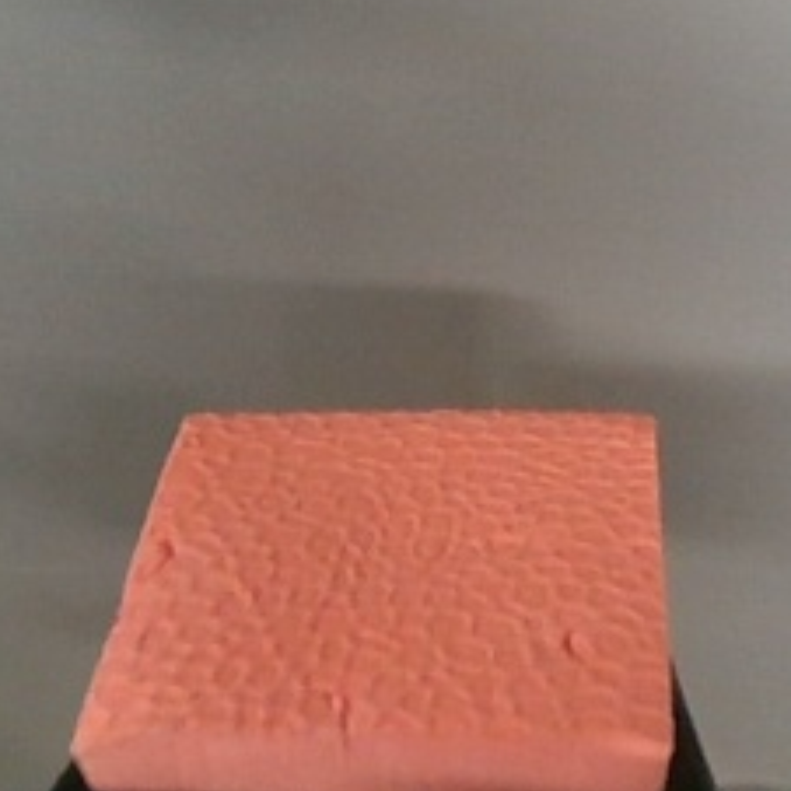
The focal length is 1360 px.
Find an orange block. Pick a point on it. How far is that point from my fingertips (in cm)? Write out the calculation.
Where the fingertips would meet: pixel (406, 722), depth ≈ 16.4 cm
Orange block: pixel (372, 729), depth ≈ 12.1 cm
Ahead = object depth - fingertip depth = 12.1 - 16.4 = -4.3 cm
Right of the fingertips ≈ 0.0 cm
Down from the fingertips ≈ -1.5 cm
Distance = sqrt(ahead^2 + right^2 + down^2) = sqrt((-4.3)^2 + 0.0^2 + (-1.5)^2) = 4.6 cm
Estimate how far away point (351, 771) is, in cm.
12.2
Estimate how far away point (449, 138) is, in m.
0.220
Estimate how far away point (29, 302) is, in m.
0.239
